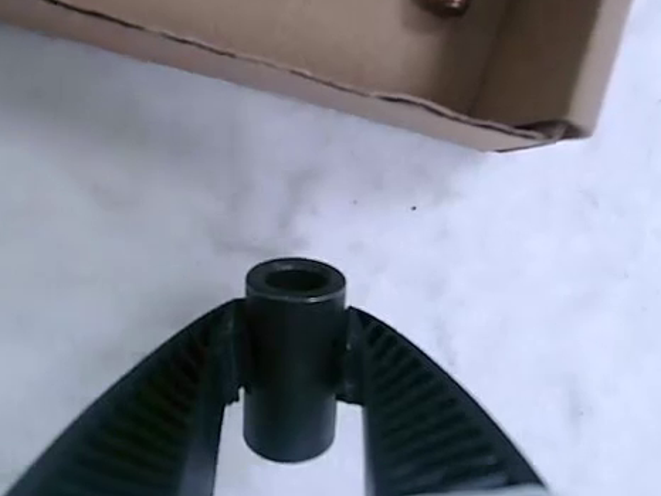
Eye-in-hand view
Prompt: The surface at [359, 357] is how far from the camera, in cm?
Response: Around 12.0 centimeters.

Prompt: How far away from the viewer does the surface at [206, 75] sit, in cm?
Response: Around 15.1 centimeters.

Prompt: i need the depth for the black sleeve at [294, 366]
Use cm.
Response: Around 12.4 centimeters.

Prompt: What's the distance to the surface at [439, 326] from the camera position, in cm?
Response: Around 15.7 centimeters.

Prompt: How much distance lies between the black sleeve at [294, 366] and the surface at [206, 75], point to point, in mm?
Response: Around 73 millimeters.

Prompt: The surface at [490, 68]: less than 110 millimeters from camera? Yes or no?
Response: No.

